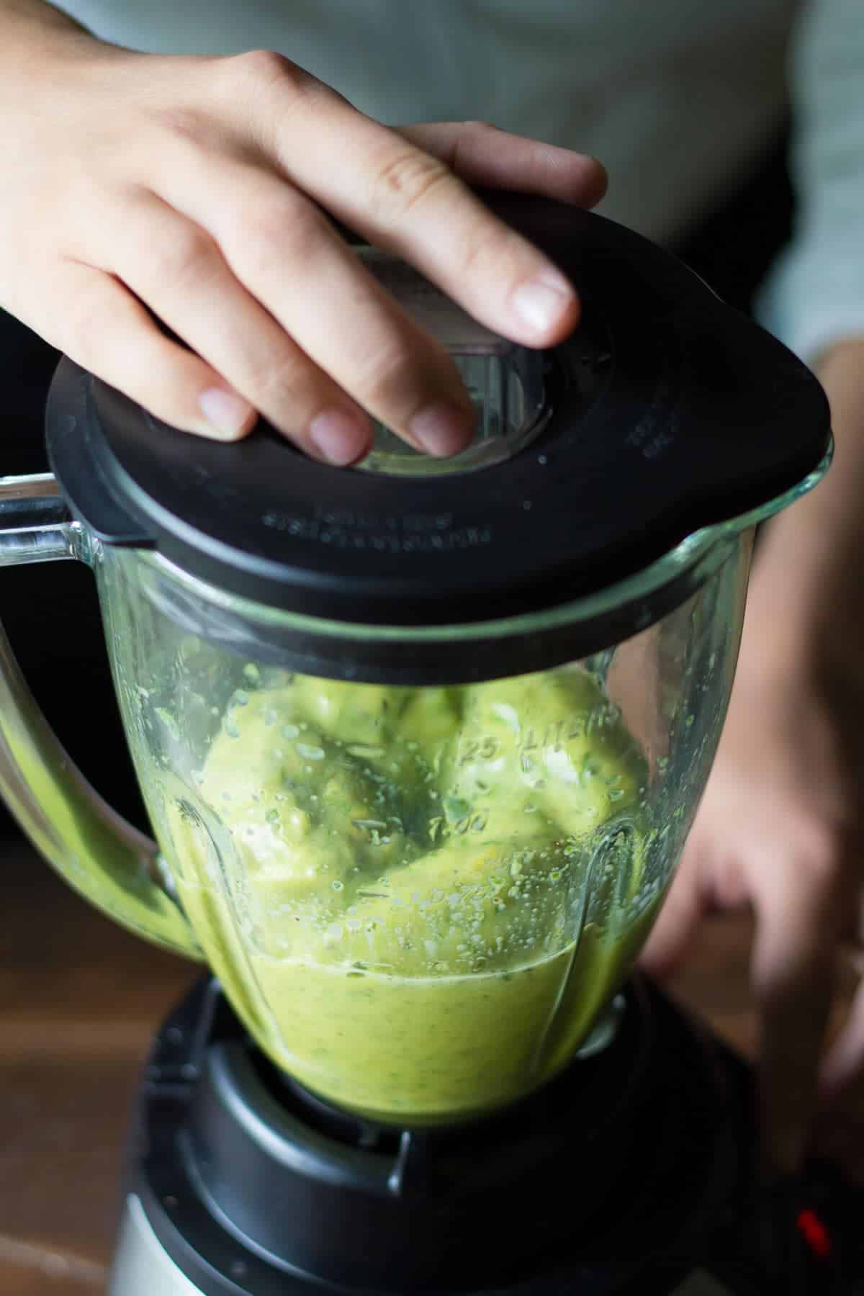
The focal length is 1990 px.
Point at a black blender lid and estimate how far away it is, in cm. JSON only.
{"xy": [495, 525], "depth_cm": 40.7}
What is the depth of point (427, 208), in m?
0.442
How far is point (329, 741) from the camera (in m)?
0.462
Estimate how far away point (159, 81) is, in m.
0.487
